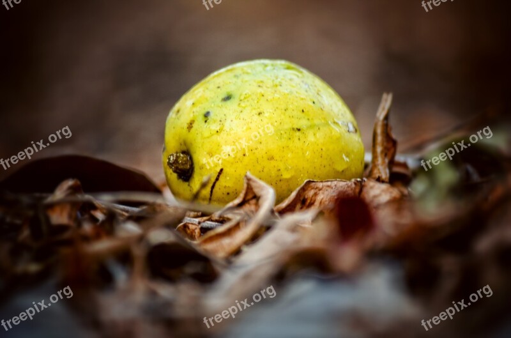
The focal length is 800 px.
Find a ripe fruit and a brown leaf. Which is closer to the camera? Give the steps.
Ripe fruit: pixel (259, 132), depth ≈ 23.4 cm
Brown leaf: pixel (382, 143), depth ≈ 26.5 cm
Compare the depths: 23.4 < 26.5
Closer to the camera: ripe fruit
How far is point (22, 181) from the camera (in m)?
0.25
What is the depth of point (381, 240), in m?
0.17
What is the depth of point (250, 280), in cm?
16.8
